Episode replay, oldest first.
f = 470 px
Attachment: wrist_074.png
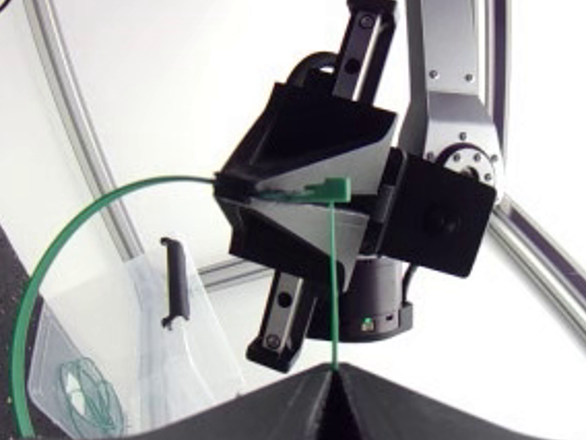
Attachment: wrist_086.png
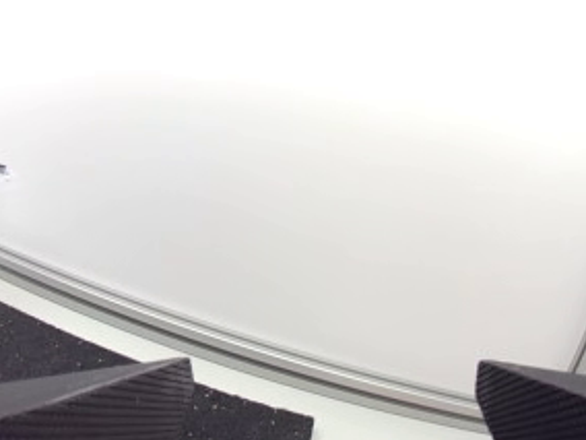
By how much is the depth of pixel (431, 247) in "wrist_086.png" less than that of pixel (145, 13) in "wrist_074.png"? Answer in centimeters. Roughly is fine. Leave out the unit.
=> 9
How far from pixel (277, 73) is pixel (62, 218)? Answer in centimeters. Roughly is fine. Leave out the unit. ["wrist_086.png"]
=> 39
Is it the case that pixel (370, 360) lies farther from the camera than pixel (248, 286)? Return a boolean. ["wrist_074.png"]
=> False
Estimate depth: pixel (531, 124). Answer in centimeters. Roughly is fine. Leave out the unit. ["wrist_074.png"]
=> 81
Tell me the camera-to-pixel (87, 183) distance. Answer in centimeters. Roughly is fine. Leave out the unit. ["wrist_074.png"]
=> 78
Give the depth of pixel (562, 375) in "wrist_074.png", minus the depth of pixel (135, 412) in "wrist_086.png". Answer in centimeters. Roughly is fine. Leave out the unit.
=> 57
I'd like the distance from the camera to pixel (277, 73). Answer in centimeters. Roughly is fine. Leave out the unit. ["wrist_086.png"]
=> 59
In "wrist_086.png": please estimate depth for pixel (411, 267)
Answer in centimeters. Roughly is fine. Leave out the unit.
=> 60
